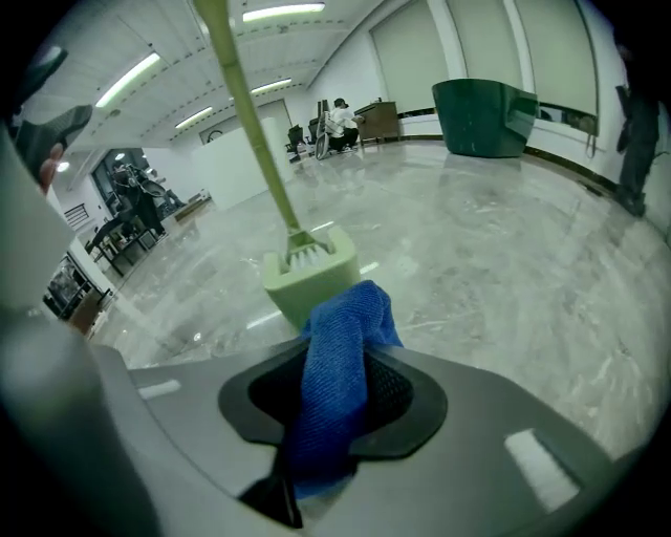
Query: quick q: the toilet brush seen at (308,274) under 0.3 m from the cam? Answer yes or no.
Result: Yes
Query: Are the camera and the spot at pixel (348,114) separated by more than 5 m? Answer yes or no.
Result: No
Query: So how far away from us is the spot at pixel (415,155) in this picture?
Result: Somewhere near 1.02 m.
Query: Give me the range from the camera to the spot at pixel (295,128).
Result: 4.68 m from the camera.
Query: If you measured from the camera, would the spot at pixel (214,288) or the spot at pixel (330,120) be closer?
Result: The closer one is the spot at pixel (214,288).
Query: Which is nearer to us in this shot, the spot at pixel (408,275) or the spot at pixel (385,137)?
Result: It looks like the spot at pixel (408,275) is nearer.
